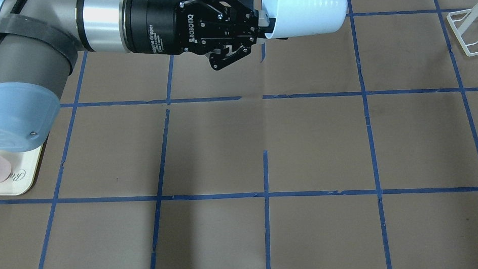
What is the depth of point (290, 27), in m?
0.386
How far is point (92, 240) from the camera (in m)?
0.765
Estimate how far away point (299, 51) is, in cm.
93.9
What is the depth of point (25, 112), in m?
0.323
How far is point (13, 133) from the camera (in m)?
0.326
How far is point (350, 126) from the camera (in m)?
0.841
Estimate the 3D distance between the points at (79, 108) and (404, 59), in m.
0.837
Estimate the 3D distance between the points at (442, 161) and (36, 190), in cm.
92.8
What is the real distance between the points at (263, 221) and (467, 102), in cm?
55.9
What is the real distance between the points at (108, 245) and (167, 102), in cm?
34.8
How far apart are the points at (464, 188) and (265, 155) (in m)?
0.440
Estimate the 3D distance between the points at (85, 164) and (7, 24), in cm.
56.0
